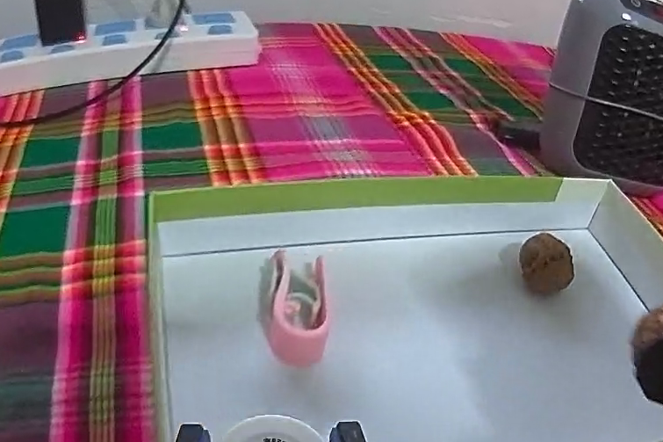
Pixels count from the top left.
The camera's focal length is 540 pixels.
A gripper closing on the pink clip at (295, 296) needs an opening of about 0.024 m.
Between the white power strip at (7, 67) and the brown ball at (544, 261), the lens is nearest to the brown ball.
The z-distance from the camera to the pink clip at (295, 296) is 0.205 m.
